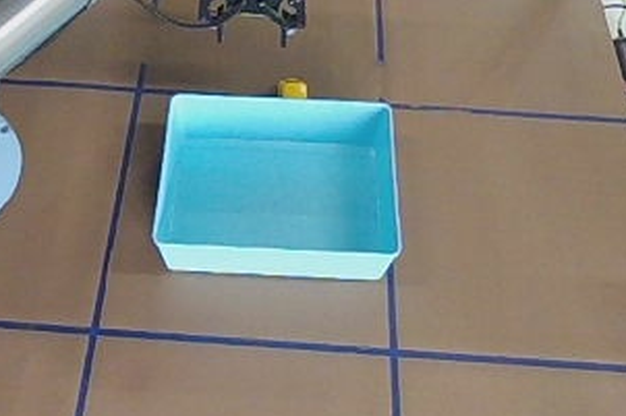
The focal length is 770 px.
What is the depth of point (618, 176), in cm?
116.0
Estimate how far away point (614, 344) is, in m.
1.01
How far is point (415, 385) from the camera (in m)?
0.98
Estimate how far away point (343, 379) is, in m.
0.99
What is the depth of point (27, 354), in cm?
100.4
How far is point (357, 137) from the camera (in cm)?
118.5
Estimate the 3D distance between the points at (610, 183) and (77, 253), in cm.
79.7
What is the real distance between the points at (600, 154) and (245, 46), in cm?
58.8
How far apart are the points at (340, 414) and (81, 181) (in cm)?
49.9
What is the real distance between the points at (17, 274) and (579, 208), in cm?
81.9
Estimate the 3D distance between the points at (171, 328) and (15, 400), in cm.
21.5
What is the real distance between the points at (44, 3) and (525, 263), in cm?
74.3
